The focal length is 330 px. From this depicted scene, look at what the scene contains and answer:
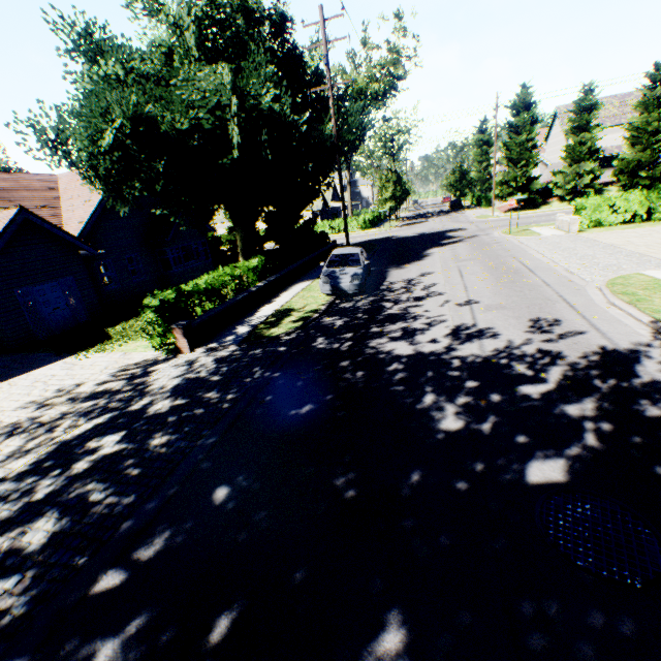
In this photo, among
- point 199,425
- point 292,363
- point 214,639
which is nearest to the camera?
point 214,639

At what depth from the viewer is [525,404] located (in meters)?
5.80

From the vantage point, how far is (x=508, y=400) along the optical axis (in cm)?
597

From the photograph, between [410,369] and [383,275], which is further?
[383,275]

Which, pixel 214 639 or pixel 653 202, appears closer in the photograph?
pixel 214 639

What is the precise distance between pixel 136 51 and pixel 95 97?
15.7 ft

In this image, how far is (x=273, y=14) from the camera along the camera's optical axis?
1623 cm

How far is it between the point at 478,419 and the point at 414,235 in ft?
89.3

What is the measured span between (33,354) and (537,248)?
2352 cm

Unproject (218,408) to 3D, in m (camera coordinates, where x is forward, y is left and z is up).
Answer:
(7.02, 2.38, -1.66)

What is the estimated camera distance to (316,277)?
1836 cm

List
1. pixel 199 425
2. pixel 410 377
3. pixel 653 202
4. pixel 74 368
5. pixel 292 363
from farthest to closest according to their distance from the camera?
pixel 653 202 → pixel 74 368 → pixel 292 363 → pixel 410 377 → pixel 199 425

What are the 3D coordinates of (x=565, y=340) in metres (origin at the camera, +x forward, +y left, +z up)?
(7.81, -5.55, -0.23)

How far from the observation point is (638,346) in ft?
23.4

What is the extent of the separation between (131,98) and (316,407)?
14204mm

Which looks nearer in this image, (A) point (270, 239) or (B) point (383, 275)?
(B) point (383, 275)

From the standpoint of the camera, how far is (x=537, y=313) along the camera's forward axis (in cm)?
955

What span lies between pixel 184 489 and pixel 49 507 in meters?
2.03

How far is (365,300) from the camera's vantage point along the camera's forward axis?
13.3m

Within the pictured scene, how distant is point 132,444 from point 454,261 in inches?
647

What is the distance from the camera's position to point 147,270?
2123 cm

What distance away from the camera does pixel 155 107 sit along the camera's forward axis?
13.8 m

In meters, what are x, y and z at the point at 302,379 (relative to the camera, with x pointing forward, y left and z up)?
(7.70, 0.66, -1.14)
